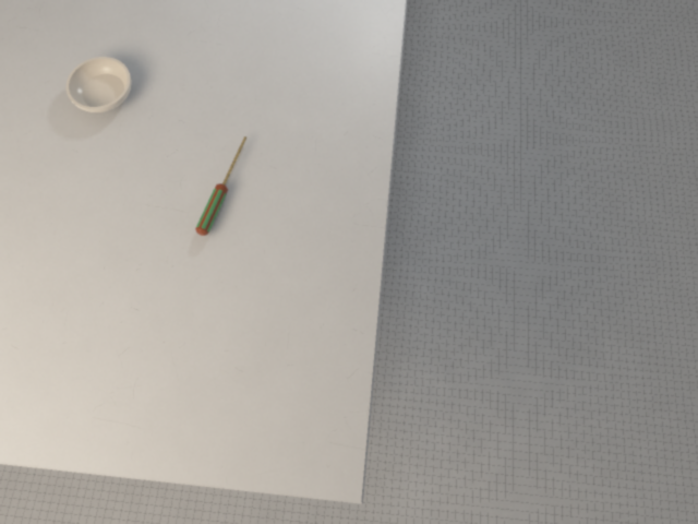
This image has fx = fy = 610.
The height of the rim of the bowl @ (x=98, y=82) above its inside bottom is 1.7 centimetres.
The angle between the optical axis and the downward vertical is 21 deg.
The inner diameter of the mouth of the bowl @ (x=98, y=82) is 7.5 centimetres.
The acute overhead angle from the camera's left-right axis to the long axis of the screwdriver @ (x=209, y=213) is 71 deg.
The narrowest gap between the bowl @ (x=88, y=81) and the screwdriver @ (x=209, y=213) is 16.2 centimetres.
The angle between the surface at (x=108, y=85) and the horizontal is 0 deg.
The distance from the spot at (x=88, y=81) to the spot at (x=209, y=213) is 26.7 centimetres.
